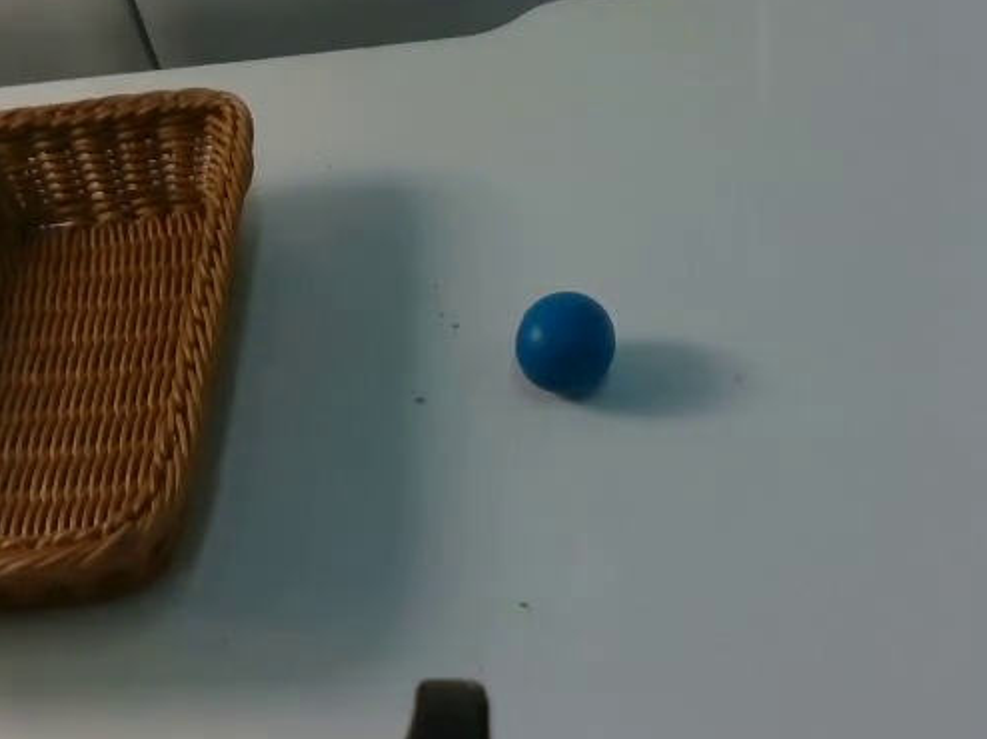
Q1. What width must the gripper clear to close on the ball at (566,344)?
A1. The true width of the ball at (566,344) is 4.2 cm.

Q2. For the log: distance between the ball at (566,344) and the basket at (226,226)?
A2. The ball at (566,344) and the basket at (226,226) are 17.4 cm apart.

Q3. Estimate how far from the lens the ball at (566,344) is.
A3. The z-distance from the camera to the ball at (566,344) is 51.0 cm.

